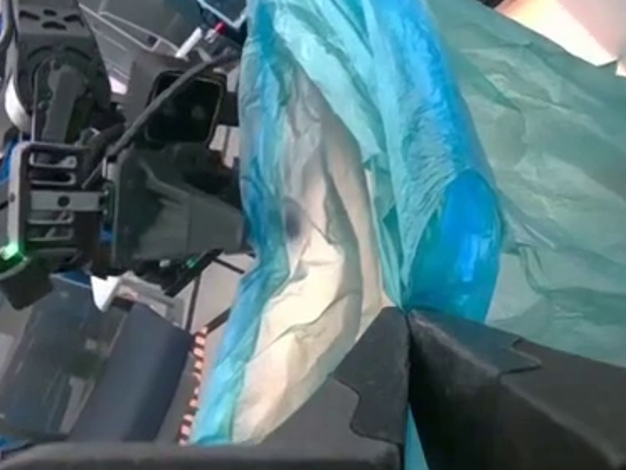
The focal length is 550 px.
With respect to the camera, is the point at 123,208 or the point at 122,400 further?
the point at 122,400

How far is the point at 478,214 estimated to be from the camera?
0.12 metres

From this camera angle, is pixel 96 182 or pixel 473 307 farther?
pixel 96 182

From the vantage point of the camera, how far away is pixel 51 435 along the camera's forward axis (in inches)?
70.97

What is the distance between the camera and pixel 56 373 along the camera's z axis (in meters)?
1.80

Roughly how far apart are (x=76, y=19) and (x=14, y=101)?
0.230 feet

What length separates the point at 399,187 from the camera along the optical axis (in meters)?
0.12

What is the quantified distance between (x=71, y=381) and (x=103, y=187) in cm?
174.5

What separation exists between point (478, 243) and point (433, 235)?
0.01 metres

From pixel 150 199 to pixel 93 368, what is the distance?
174.7 cm

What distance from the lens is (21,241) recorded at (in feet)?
0.90

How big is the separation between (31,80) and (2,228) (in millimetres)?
95

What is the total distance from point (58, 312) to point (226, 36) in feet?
5.06

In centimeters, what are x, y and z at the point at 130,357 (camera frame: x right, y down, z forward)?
(-55.0, 37.2, 168.7)

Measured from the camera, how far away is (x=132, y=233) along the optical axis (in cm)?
29.2

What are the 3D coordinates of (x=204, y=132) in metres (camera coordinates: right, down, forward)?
(-0.068, -0.065, 0.350)

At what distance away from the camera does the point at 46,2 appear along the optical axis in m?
0.37

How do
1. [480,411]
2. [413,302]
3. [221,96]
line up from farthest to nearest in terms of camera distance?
[221,96], [413,302], [480,411]

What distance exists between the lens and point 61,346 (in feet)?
5.92

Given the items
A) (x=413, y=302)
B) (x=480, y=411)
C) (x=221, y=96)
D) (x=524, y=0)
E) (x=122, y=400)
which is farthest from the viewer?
(x=122, y=400)

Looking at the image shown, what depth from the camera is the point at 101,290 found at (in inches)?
58.60

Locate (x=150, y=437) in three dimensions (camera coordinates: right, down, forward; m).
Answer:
(-0.428, 0.536, 1.473)

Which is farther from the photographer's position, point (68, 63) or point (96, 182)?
point (68, 63)
